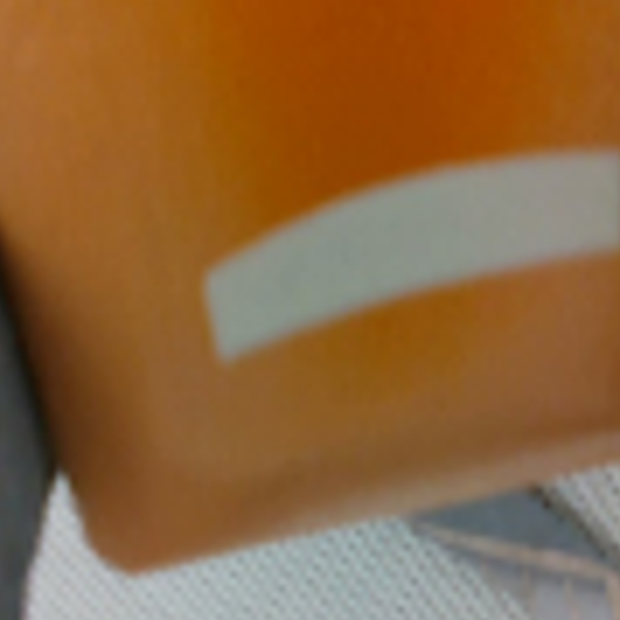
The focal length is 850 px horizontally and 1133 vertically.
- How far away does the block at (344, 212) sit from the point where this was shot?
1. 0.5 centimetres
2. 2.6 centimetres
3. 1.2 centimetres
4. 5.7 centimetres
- 4
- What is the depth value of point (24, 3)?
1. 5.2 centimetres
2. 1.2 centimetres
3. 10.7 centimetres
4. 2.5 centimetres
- 1
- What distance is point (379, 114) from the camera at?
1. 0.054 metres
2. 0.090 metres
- 1
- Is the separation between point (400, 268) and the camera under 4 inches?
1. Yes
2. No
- 1
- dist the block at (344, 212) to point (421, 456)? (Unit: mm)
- 17 millimetres.
